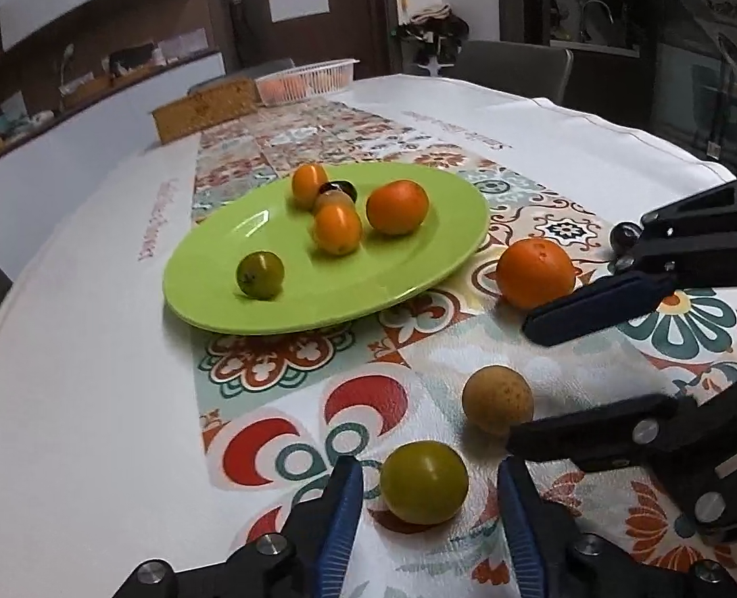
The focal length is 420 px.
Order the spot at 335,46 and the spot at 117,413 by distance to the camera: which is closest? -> the spot at 117,413
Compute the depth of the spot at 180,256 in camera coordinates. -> 275mm
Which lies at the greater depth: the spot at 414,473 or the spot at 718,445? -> the spot at 414,473
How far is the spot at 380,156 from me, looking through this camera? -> 440mm
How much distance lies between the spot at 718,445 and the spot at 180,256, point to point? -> 306mm
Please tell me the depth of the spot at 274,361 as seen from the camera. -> 201mm
